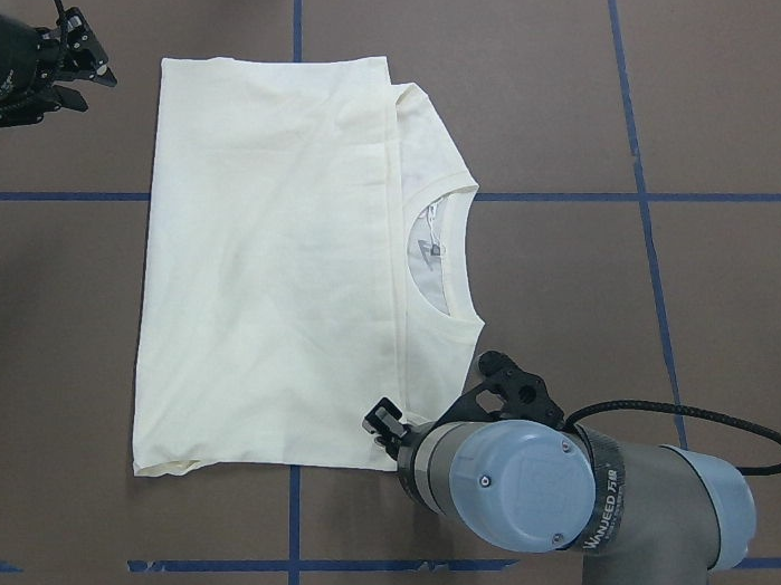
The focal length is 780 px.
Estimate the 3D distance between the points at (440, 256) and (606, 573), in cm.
43.1
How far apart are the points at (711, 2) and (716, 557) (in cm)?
78.4
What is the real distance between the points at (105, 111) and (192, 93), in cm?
10.8
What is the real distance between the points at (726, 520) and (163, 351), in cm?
53.2
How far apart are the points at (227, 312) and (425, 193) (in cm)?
26.4
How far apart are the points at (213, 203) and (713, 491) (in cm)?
58.4
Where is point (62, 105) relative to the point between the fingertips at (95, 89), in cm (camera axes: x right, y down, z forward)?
-2.4, 2.2, -2.8
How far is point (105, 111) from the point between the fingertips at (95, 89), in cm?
17.9
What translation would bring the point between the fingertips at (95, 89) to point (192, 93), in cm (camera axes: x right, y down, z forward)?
6.9, -3.9, 16.5
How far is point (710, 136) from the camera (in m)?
0.93
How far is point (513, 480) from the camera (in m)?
0.46
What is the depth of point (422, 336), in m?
0.83
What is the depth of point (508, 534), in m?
0.46
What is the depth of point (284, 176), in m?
0.90
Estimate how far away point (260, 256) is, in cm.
86.3
